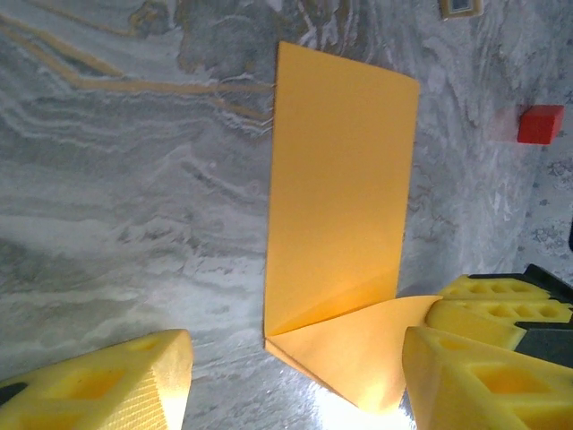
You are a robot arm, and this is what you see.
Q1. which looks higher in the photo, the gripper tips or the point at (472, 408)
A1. The gripper tips are higher in the photo.

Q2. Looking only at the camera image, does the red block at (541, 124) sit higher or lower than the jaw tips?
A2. The red block at (541, 124) is higher in the camera image.

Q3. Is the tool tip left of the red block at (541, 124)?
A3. Yes.

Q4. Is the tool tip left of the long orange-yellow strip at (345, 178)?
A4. Yes.

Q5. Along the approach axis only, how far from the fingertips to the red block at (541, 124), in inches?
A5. I'd say 11.7 in.

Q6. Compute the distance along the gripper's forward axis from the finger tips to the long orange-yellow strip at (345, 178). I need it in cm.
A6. 6.6 cm more.

